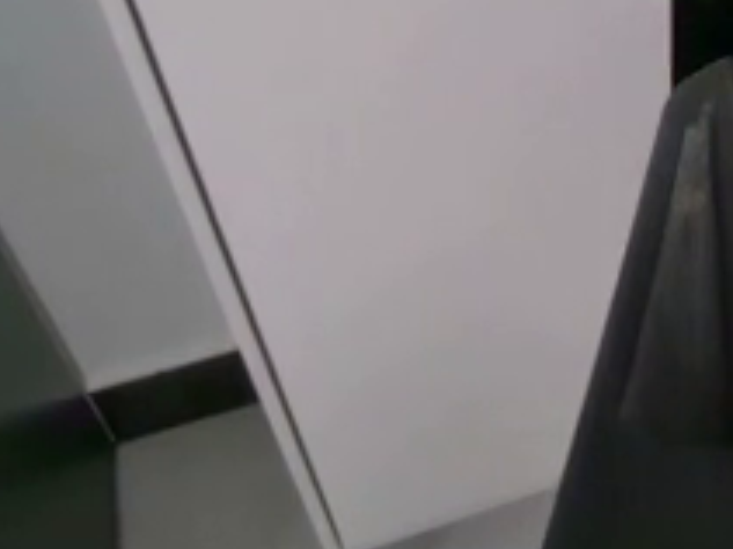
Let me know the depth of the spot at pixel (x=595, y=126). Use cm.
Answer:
~53.9 centimeters
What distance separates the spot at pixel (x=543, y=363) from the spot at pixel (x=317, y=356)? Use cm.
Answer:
~13.1 centimeters
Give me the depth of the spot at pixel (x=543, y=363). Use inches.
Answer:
~26.1 inches
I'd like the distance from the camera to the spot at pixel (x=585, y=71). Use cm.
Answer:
~51.4 centimeters
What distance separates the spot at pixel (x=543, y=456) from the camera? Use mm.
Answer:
~735 millimeters
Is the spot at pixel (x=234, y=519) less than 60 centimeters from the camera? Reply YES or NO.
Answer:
NO
